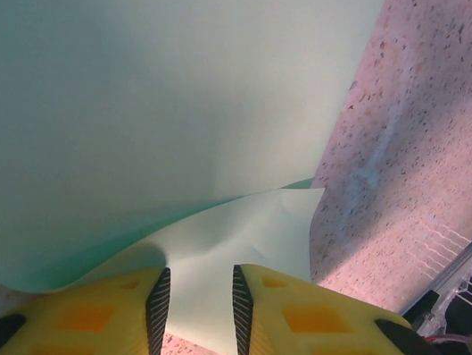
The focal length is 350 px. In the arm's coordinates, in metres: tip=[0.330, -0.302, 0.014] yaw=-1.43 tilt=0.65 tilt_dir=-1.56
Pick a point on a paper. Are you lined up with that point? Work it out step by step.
Paper: pixel (260, 228)
Spot straight below the gripper: (186, 266)
Offset right in the picture ≈ 0.027 m
Offset up in the picture ≈ -0.001 m
Picture right, in the arm's axes = (cos(yaw), sin(yaw)) = (cos(-1.43), sin(-1.43)) = (0.140, -0.990)
Picture up, in the arm's axes = (-sin(yaw), cos(yaw)) = (0.990, 0.140)
Move = offset right × picture right + offset up × picture up = 0.027 × (0.140, -0.990) + (-0.001) × (0.990, 0.140) = (0.003, -0.027) m
Goal = tip + move = (0.330, -0.302) + (0.003, -0.027) = (0.333, -0.329) m
Distance to move = √(0.003² + (-0.027)²) = 0.027 m
Lined up (within 0.02 m)? 0.027 ≥ 0.02, so no
